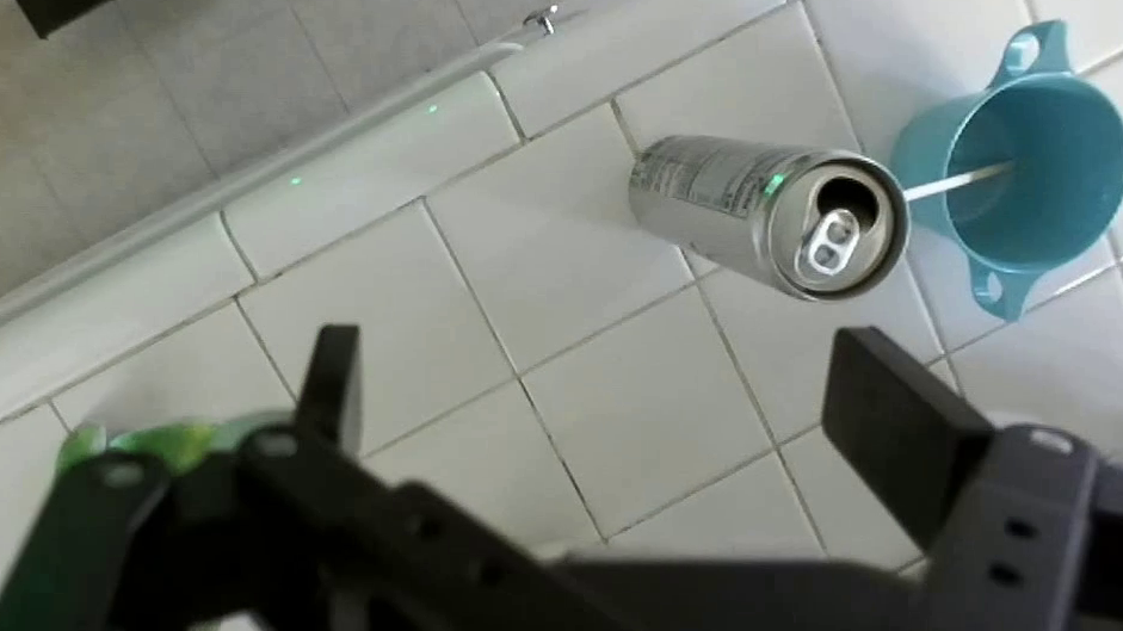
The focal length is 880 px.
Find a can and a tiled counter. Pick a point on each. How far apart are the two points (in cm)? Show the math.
Can: pixel (729, 199), depth ≈ 34.4 cm
Tiled counter: pixel (574, 235), depth ≈ 46.4 cm
Gap in the image plane ≈ 4.3 cm
Depth gap = 46.4 - 34.4 = 12.0 cm
Straight-line distance = sqrt(gap in the image plane^2 + depth gap^2) = sqrt(4.3^2 + 12.0^2) = 12.7 cm
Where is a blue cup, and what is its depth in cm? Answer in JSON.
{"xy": [1051, 152], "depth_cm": 44.3}
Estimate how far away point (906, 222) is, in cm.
31.5
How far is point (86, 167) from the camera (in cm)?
134.2
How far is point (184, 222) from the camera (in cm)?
45.6
